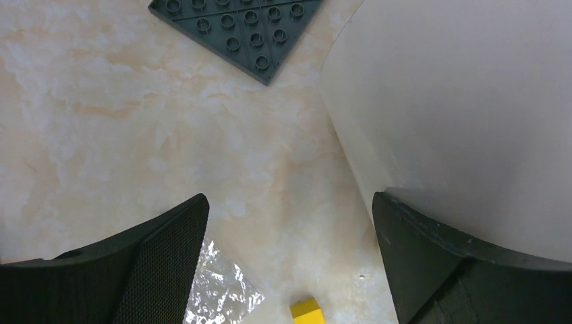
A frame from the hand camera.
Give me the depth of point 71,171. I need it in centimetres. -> 25.4 cm from the camera.
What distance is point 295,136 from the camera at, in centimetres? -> Depth: 28.1 cm.
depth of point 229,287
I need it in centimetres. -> 26.0 cm, roughly.
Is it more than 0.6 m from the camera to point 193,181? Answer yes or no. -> no
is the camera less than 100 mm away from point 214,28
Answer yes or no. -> no
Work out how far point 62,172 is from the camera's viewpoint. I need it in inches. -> Around 10.0 in.
